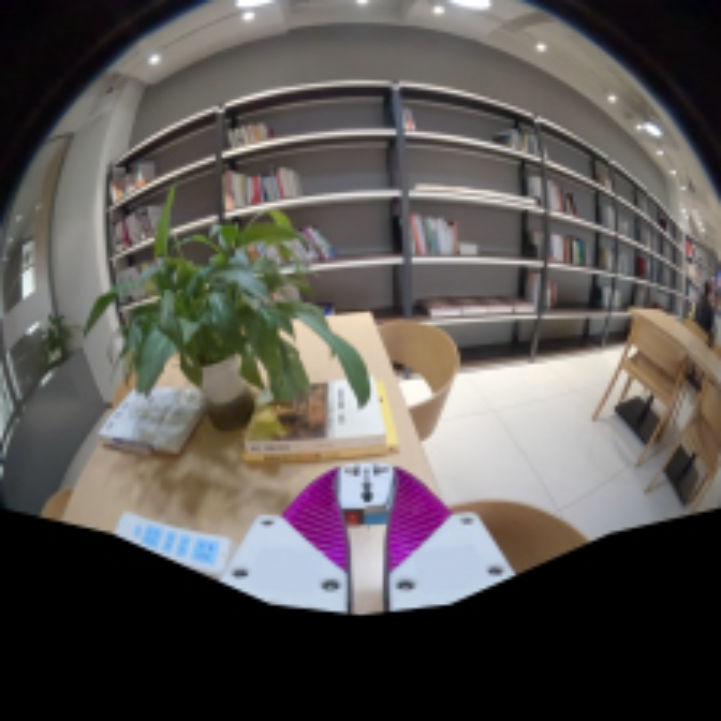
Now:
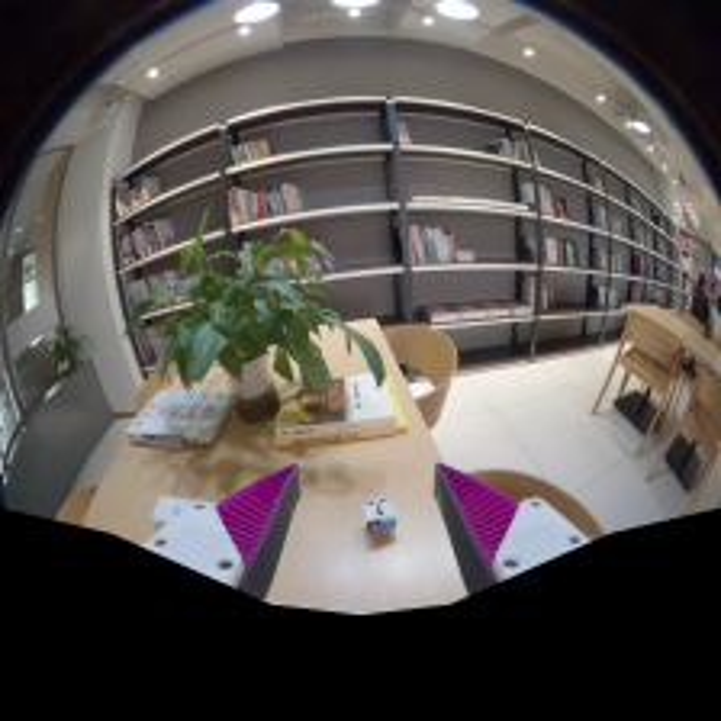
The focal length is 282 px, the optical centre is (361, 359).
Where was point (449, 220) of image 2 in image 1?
[452, 211]
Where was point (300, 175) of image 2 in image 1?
[299, 159]
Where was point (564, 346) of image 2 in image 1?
[566, 346]
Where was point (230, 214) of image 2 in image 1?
[224, 198]
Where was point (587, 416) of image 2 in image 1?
[588, 422]
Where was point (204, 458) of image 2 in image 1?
[171, 470]
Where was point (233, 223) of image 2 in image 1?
[227, 208]
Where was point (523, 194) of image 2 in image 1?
[530, 188]
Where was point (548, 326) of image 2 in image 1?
[551, 325]
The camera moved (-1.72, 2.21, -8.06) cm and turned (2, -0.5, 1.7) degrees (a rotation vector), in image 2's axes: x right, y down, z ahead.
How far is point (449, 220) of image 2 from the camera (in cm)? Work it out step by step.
Match in image 1: (452, 211)
Lens distortion: too large to triangulate
Depth ≈ 184.4 cm
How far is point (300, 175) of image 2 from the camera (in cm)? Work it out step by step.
Match in image 1: (299, 159)
Lens distortion: too large to triangulate
Depth ≈ 162.3 cm
